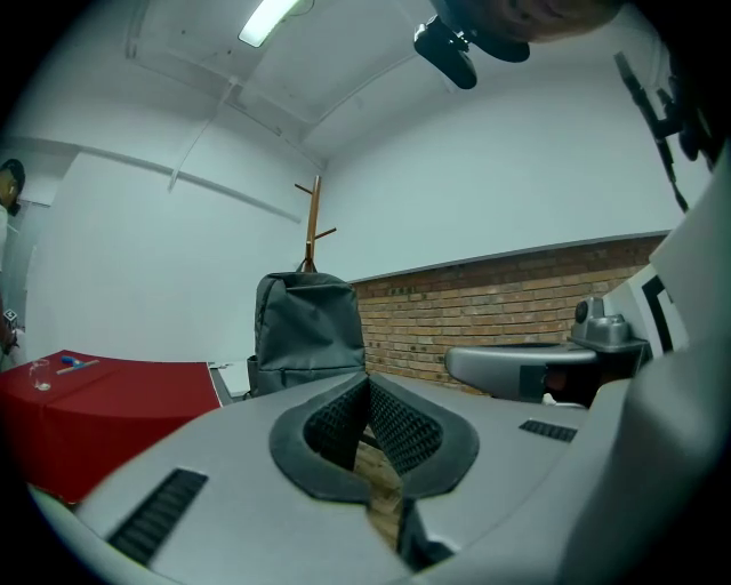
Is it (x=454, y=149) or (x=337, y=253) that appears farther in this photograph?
(x=337, y=253)

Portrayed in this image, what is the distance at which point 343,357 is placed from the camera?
0.463 meters

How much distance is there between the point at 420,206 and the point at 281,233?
4.224ft

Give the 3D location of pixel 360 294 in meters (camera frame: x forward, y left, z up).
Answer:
(1.512, 0.044, -0.032)

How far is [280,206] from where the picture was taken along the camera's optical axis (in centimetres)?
152.6

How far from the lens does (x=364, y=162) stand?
1511 mm

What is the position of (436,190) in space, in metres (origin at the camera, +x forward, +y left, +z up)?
(1.041, -0.490, 0.690)

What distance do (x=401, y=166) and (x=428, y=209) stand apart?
52.7cm

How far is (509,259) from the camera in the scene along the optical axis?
0.821 metres

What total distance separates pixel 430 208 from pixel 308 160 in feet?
5.588

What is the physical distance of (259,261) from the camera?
1.387 meters

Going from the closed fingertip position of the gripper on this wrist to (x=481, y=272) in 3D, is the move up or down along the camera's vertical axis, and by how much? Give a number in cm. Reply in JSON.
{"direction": "up", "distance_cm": 16.2}

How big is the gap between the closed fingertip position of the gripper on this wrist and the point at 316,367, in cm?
36.1

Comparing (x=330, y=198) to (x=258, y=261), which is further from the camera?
(x=330, y=198)

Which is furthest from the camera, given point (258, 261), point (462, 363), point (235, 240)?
point (258, 261)

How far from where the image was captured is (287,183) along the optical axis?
1576mm

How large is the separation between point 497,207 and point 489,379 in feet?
3.658

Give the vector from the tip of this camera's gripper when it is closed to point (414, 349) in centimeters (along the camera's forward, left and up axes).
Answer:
(103.0, -32.9, -35.3)

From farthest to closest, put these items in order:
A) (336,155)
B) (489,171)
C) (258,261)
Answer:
(336,155) → (258,261) → (489,171)

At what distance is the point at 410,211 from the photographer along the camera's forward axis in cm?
115.9

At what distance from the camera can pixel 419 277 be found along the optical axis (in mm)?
1182

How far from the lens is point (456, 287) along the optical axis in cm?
101.3

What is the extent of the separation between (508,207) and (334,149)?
2.034 metres

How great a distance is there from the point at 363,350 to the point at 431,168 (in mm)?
1314

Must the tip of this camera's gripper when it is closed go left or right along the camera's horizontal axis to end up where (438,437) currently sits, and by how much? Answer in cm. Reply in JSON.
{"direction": "right", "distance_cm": 1.9}

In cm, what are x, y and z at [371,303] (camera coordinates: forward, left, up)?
(142.3, -5.3, -10.6)
